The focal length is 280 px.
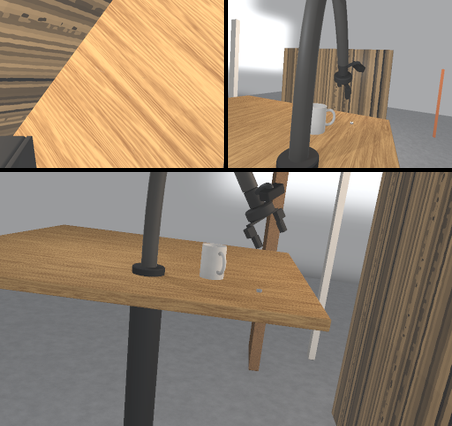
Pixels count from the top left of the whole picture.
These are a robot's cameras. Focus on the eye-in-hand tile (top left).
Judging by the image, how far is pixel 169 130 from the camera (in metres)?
0.248

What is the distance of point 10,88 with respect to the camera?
0.901 meters

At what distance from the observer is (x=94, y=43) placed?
0.288 metres

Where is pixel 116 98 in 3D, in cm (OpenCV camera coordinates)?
(0.4, 1.4, 27.6)

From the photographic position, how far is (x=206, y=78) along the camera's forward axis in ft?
0.759

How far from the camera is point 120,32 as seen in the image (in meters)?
0.273

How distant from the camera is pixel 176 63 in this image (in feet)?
0.801

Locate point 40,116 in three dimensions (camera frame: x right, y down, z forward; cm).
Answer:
(-8.3, 3.8, 32.7)

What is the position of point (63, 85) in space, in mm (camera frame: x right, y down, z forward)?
(-54, 2, 310)

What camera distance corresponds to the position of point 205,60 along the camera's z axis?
231 millimetres

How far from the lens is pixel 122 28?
27.1 centimetres

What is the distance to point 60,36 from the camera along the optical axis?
0.867 meters
